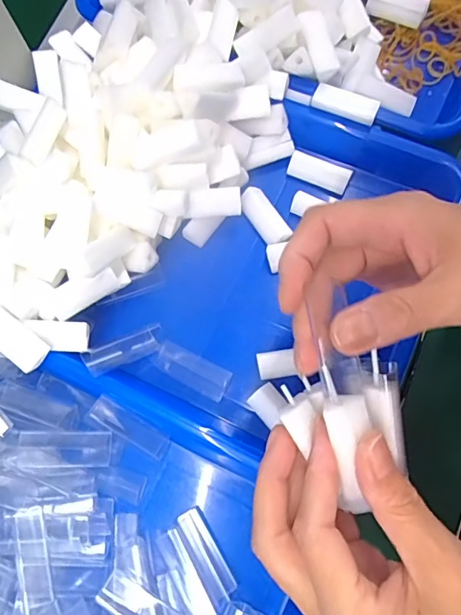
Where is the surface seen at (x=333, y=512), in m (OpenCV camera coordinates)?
(0.043, 0.086, 0.199)

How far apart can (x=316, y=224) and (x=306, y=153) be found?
0.168 m

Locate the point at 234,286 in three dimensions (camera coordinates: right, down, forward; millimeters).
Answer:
(2, -15, 340)

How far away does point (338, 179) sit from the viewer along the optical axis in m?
0.347

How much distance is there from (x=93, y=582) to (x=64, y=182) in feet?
0.827

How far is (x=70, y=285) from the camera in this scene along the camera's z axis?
304mm

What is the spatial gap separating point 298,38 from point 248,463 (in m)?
0.298

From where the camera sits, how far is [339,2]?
334 mm

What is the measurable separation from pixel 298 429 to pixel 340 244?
0.296ft

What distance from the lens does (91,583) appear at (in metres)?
0.276

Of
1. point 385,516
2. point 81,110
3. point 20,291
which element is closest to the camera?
point 385,516

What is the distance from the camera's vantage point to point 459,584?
187 millimetres

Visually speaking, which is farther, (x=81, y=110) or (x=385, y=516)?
(x=81, y=110)

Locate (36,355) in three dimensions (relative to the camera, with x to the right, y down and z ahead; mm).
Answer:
(-120, 30, 283)

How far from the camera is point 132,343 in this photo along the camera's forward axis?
1.034 feet

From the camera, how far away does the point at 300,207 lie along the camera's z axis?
0.349m

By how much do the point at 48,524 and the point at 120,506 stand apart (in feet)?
0.149

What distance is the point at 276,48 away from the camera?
0.337 m

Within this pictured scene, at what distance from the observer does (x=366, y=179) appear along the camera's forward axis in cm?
36.1

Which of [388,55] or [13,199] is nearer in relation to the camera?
[13,199]

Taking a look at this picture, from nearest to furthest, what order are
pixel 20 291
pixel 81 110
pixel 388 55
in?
pixel 20 291, pixel 81 110, pixel 388 55

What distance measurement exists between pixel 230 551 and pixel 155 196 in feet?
0.765
